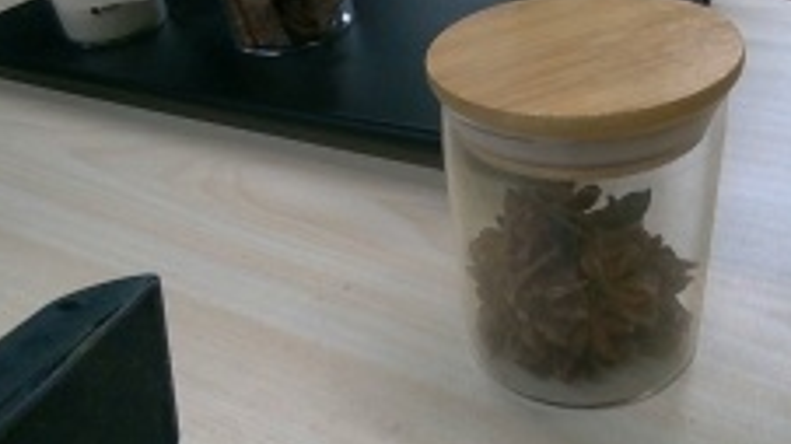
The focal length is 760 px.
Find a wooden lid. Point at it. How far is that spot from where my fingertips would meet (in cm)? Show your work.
Where the fingertips would meet: at (510, 297), depth ≈ 11.2 cm
Wooden lid: at (579, 68), depth ≈ 15.6 cm
Ahead = object depth − fingertip depth = 15.6 − 11.2 = 4.4 cm
Right of the fingertips ≈ 1.8 cm
Down from the fingertips ≈ -4.4 cm
Distance = √(ahead² + right² + down²) = √(4.4² + 1.8² + (-4.4)²) = 6.5 cm
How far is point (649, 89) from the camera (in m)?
0.145
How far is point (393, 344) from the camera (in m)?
0.220
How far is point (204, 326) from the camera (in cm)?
23.4
